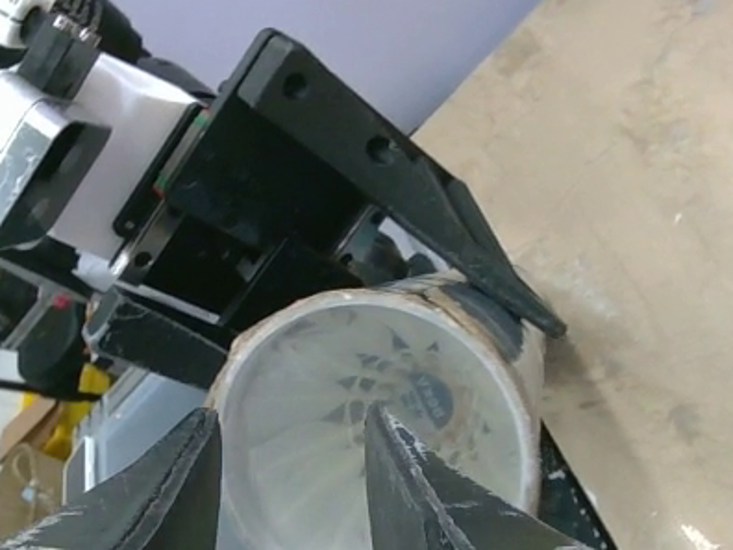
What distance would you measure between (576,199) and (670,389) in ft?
0.56

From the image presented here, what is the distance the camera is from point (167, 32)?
0.64 meters

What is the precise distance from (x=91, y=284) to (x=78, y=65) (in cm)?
42.1

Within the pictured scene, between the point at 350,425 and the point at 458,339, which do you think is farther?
the point at 350,425

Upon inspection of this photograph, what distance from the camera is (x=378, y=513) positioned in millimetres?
118

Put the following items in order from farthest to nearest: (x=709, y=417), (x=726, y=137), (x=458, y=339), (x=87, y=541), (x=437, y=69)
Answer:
1. (x=437, y=69)
2. (x=726, y=137)
3. (x=709, y=417)
4. (x=458, y=339)
5. (x=87, y=541)

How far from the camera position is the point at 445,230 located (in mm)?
225

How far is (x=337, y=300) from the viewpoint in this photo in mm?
145

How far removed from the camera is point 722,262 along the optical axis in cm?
44.8

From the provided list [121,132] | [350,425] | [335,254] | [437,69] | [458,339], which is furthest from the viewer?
[437,69]

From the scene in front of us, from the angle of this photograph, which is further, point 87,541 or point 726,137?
point 726,137

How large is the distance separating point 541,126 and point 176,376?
454mm

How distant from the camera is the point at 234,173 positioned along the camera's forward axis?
8.95 inches

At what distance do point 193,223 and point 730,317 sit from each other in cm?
32.7

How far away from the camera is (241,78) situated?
212 millimetres

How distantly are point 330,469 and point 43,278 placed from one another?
1.588ft

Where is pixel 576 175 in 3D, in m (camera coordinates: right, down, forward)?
(0.153, -0.072, 0.559)

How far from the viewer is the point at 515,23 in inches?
28.15

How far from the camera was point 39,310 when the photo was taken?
1.53 m

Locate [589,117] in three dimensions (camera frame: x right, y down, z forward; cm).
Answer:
(16.7, -11.7, 57.7)

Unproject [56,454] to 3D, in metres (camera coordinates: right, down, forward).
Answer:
(-1.171, 0.676, 2.610)

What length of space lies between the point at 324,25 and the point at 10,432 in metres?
2.58

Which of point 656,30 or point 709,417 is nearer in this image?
point 709,417
